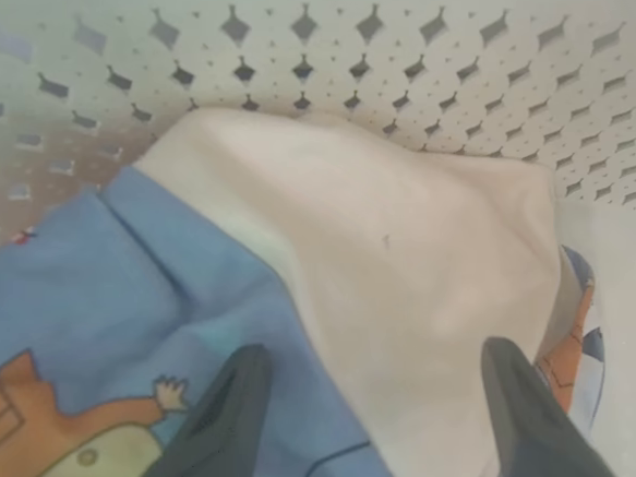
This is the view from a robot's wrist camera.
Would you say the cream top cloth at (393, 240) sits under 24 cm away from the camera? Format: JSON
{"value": true}
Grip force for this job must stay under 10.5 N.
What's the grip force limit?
10.5 N
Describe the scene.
Pieces of fabric lie against a pale surface with rows of diamond-shaped holes. A plain cream cloth sits beside a blue one with a cartoon print, and a bit of orange and blue patterned fabric shows at the right. Two dark gripper fingers reach in from the bottom.
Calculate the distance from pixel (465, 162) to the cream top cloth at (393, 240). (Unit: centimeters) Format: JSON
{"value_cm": 4.8}
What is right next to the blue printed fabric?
A plain cream cloth
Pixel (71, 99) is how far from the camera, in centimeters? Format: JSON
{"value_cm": 14.2}
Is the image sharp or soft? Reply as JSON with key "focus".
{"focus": "soft"}
